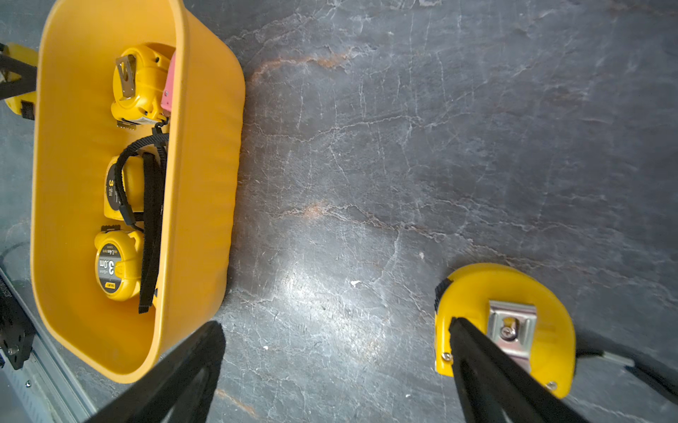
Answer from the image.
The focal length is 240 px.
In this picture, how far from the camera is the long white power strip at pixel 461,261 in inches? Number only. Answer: Not in view.
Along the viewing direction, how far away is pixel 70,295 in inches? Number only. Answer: 8.2
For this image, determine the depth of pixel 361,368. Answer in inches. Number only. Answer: 6.5
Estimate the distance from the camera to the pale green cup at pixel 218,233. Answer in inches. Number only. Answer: Can't see any pale green cup.
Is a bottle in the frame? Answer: No.
